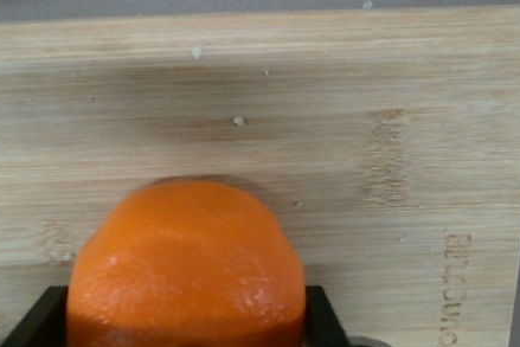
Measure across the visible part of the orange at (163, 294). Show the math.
Real size ~ 6.6 cm
Endpoints: (69, 294), (303, 294)
Size in pixels = 303 - 69 = 234 px
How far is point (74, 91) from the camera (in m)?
0.160
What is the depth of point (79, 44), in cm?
15.7
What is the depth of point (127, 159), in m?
0.166
